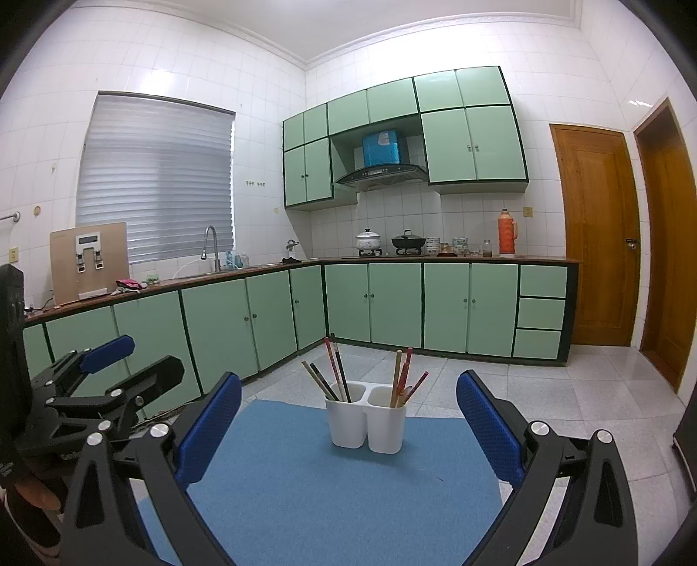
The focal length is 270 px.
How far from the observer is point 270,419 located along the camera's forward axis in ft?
1.86

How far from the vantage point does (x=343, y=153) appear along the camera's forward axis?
2.44m

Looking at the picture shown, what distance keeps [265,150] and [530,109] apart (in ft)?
8.69

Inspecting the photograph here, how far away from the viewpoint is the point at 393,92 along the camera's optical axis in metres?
1.80

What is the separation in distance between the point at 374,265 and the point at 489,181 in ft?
3.72

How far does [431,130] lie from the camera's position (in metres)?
1.74

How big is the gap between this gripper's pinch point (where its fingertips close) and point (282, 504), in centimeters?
36.8

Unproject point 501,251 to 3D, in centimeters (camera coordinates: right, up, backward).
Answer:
(108.2, 31.6, -165.8)

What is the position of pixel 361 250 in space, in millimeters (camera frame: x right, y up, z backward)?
(121, 420, -2424)

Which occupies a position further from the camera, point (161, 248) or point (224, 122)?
point (224, 122)

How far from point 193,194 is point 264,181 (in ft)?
2.66

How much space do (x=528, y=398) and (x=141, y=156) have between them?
3.07 meters

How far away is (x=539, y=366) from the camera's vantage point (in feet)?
5.11

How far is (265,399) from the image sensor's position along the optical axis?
5.039 feet

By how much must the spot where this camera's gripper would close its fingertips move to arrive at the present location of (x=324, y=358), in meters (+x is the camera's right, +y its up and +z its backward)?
(-0.196, -0.469, -2.032)

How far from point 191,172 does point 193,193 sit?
0.612ft

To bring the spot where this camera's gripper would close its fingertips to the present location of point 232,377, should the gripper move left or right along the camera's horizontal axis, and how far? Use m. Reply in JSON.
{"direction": "left", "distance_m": 0.052}

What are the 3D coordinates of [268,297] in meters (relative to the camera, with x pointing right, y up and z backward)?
(-0.579, -0.007, -1.875)

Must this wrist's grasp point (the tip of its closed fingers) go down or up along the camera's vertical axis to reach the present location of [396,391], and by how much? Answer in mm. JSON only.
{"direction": "down", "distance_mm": 112}

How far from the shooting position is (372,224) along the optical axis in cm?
266.7

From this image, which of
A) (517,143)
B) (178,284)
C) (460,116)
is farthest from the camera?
(460,116)

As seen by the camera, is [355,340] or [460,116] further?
[355,340]

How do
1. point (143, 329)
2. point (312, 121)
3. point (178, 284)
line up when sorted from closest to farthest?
point (143, 329) → point (178, 284) → point (312, 121)

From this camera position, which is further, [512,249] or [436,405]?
[512,249]

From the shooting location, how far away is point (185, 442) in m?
0.07

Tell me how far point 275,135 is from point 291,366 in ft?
7.73

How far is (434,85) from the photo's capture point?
5.282ft
